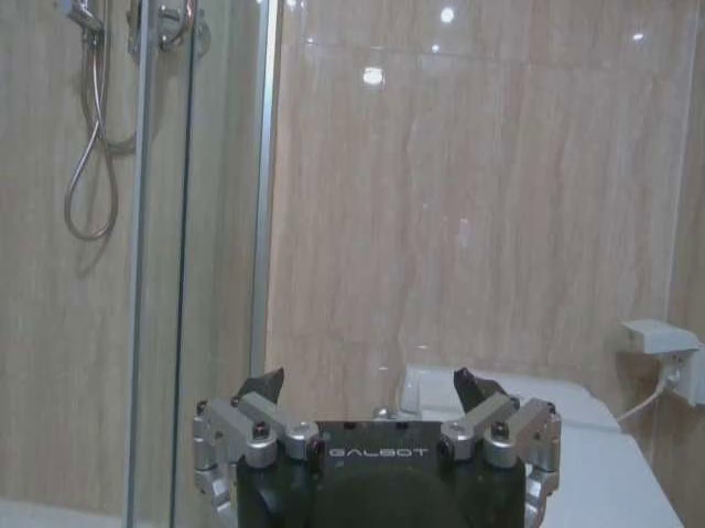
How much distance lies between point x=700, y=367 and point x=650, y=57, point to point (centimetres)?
Roughly 59.3 cm.
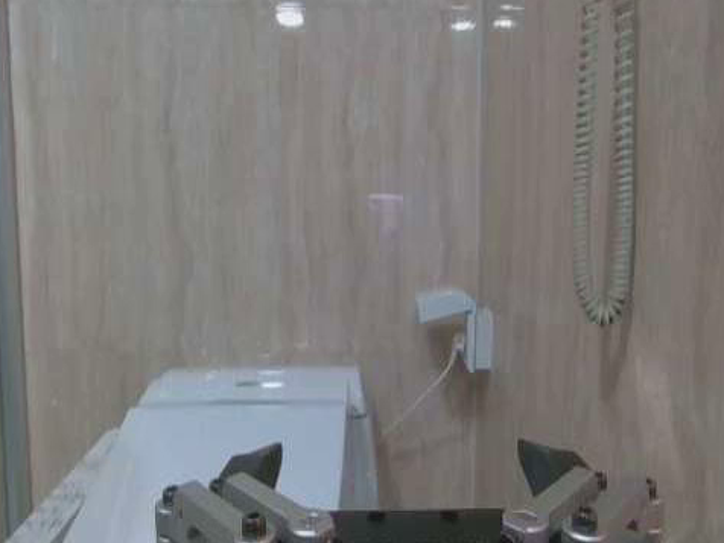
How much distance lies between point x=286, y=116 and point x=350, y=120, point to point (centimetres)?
Roughly 13.8 cm.
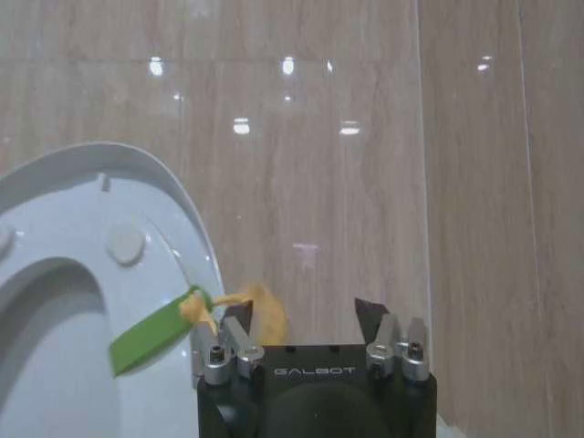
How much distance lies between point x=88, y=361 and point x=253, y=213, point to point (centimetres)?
Roughly 33.4 cm.
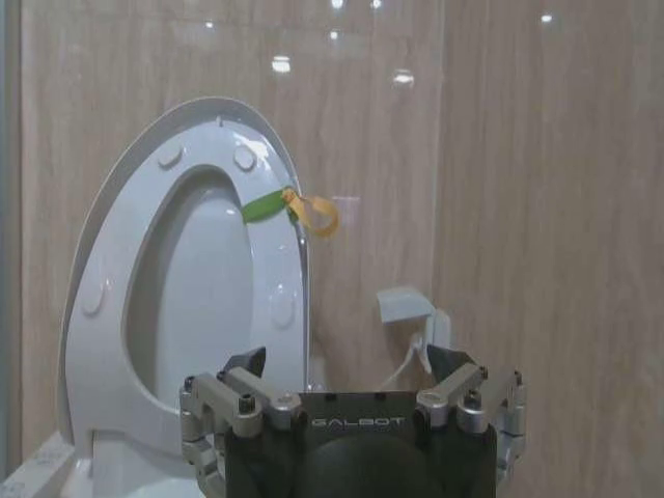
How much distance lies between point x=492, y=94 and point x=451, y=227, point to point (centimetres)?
Roughly 23.6 cm.
